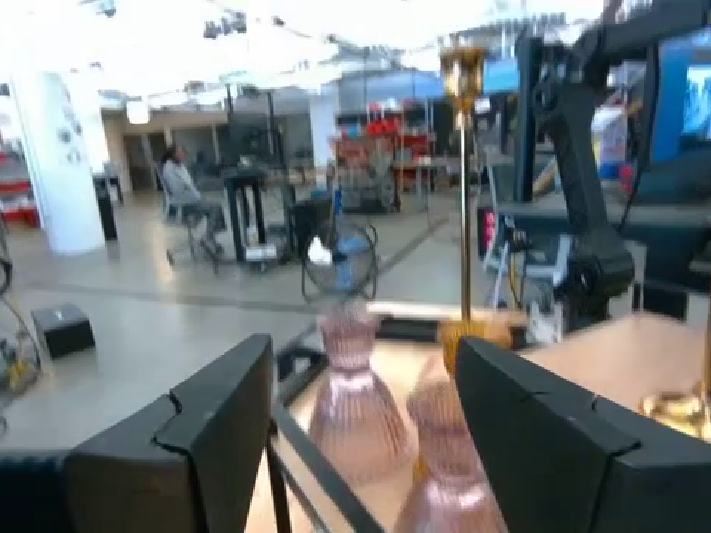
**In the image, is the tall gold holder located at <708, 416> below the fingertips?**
Yes

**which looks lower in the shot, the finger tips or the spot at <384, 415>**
The spot at <384, 415>

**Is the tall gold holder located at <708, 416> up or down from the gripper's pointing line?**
Down

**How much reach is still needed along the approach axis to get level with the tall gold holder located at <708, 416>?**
About 142 millimeters

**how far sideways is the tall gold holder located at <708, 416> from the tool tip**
Right 221 millimeters

